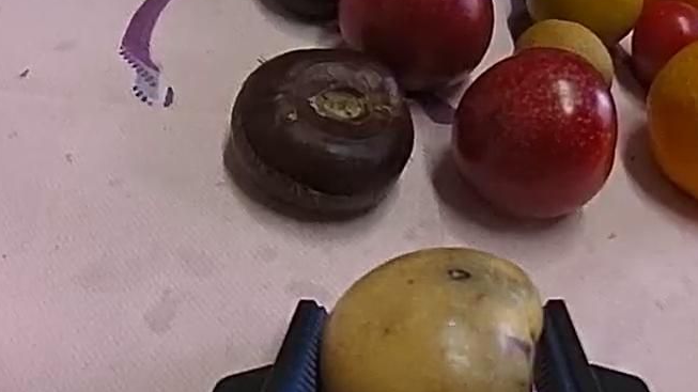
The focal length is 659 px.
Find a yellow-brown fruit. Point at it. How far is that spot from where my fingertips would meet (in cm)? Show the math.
Where the fingertips would meet: at (426, 330), depth ≈ 13.1 cm
Yellow-brown fruit: at (434, 364), depth ≈ 9.4 cm
Forward = object depth - fingertip depth = 9.4 - 13.1 = -3.7 cm
Right of the fingertips ≈ 0.1 cm
Down from the fingertips ≈ -0.5 cm
Straight-line distance = √(forward² + right² + down²) = √((-3.7)² + 0.1² + (-0.5)²) = 3.7 cm
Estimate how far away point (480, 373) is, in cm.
9.4
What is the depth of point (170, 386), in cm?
11.3
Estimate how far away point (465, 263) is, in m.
0.11
